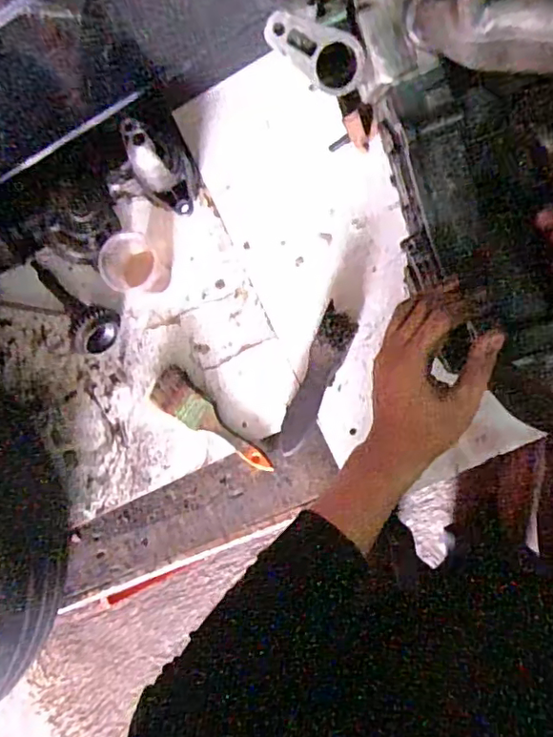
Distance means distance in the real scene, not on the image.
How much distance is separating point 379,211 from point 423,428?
0.36 meters

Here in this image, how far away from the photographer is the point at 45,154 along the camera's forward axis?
694mm

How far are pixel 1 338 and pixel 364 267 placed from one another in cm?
48.0

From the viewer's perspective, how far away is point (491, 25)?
38.0cm

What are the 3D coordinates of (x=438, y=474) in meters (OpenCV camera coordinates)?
(0.183, 0.124, 0.648)

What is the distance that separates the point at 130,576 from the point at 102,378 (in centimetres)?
26.4

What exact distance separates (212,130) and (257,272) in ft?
0.63

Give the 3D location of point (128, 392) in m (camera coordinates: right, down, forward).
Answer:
(-0.196, 0.034, 0.744)

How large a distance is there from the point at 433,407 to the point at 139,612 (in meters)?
1.24

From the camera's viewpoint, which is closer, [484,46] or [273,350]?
[484,46]

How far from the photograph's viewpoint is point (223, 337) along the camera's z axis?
726 millimetres

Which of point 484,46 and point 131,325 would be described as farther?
point 131,325

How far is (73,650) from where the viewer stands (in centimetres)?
139.4

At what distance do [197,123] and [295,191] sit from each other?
0.521 feet

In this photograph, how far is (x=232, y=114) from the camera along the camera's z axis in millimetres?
762

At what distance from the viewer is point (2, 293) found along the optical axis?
742 millimetres

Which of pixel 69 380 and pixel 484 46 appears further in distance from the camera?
pixel 69 380

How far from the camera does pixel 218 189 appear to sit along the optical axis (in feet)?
2.40

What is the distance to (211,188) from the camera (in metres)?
0.74

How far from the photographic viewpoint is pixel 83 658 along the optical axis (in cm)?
140.3

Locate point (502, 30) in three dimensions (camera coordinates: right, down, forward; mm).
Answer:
(140, -207, 379)
